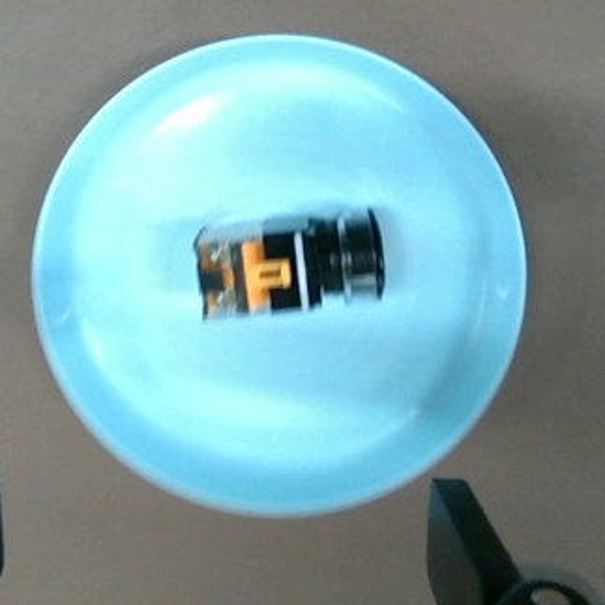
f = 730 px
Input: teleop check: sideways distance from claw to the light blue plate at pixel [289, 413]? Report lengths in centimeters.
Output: right by 2.2 cm
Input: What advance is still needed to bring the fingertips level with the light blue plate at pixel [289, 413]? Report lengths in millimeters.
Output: approximately 135 mm
